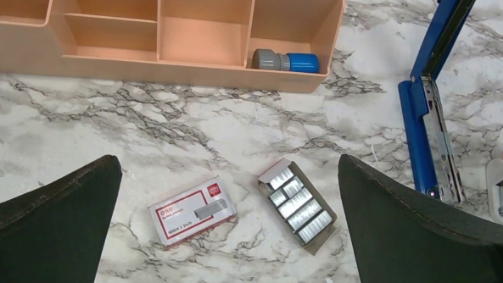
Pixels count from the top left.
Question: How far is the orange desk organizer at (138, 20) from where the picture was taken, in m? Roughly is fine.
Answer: 0.32 meters

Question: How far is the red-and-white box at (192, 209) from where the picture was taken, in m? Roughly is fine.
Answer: 0.32 meters

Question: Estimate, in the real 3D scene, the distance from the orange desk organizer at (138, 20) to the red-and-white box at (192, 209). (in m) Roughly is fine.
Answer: 0.17 meters

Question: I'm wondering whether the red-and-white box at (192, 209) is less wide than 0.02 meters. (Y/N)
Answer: N

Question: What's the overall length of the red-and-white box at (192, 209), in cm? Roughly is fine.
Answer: 7 centimeters

